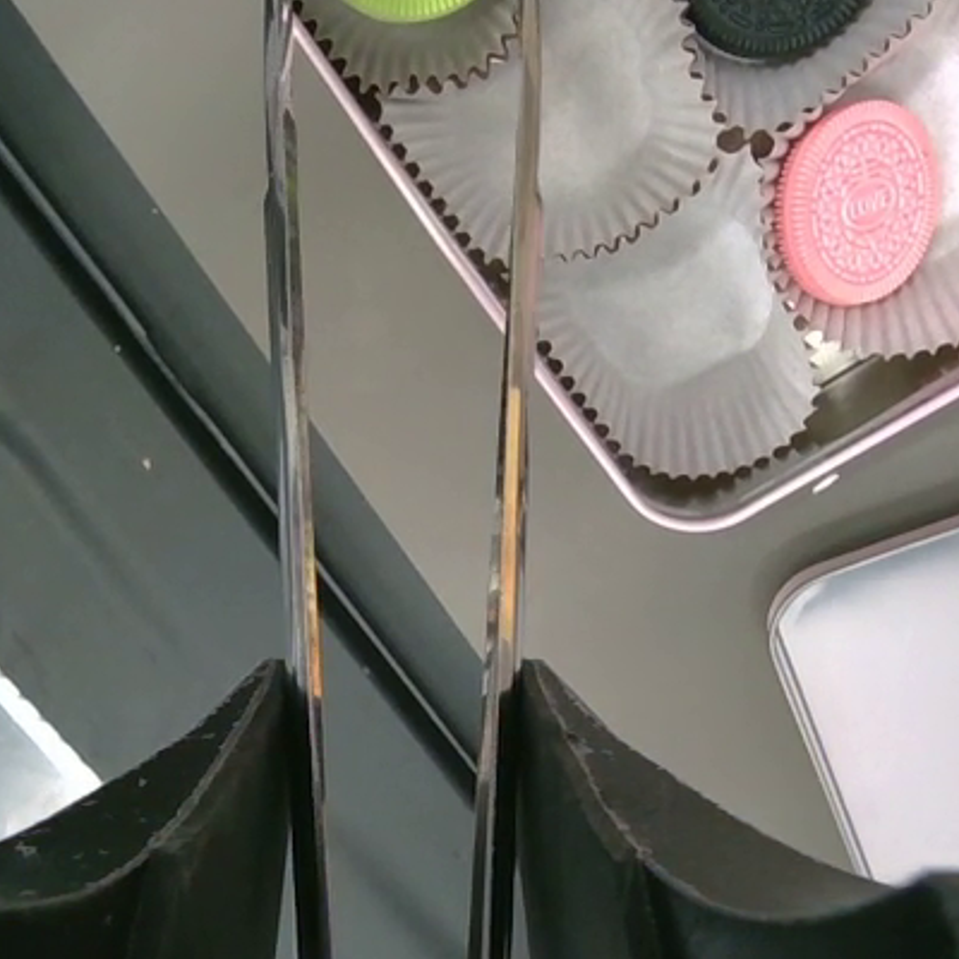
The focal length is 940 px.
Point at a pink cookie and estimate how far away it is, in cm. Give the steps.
Location: (857, 200)
Opposite edges: (859, 104), (859, 303)
Span in pixels = 303 - 104 = 199 px
Actual span: about 4.2 cm
Distance from the camera = focal length * actual span / span in pixels = 940 * 4.2 / 199 = 19.8 cm
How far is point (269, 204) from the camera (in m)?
0.254
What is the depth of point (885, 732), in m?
0.296
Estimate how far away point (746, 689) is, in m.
0.298
